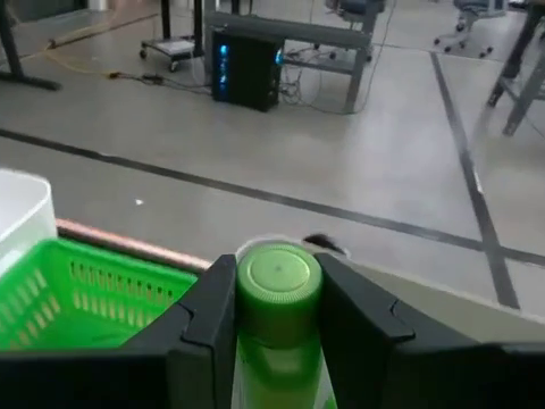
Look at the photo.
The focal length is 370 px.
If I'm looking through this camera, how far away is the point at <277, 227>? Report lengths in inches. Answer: 67.0in
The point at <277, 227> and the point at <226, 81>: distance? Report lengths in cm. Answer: 146.5cm
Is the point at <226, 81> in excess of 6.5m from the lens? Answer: nope
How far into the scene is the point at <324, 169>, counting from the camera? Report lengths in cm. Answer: 215.7cm
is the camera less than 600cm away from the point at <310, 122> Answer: yep
